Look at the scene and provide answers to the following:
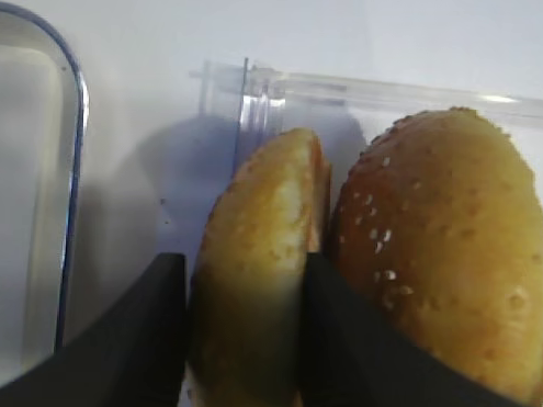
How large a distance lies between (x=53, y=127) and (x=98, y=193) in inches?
1.13

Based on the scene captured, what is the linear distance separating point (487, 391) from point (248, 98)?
143mm

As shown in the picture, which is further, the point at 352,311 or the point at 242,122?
the point at 242,122

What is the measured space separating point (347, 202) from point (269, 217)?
0.039 metres

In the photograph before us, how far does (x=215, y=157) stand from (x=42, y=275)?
78mm

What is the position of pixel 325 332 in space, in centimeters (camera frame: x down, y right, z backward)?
(2.1, 0.9, -9.0)

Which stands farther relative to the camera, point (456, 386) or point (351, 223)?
point (351, 223)

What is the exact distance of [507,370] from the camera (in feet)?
0.345

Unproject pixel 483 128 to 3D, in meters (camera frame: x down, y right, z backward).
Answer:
(-0.017, 0.048, -0.125)

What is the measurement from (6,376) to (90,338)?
14.8 centimetres

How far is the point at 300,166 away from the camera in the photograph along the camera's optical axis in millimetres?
117

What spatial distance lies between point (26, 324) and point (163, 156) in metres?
0.081

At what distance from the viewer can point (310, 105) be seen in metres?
0.196

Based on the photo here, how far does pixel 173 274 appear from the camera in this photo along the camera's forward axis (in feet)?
0.346

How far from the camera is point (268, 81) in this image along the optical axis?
0.635 ft

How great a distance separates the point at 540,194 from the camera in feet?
0.671

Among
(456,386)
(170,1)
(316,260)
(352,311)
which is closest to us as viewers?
(456,386)

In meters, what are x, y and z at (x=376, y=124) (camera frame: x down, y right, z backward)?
(-0.029, 0.039, -0.198)

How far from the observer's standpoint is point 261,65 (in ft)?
0.632

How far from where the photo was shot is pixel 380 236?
0.122 m

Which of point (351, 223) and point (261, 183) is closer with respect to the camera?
point (261, 183)

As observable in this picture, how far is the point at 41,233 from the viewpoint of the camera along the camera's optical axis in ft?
0.642

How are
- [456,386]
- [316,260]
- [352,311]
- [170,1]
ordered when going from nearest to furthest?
[456,386] < [352,311] < [316,260] < [170,1]
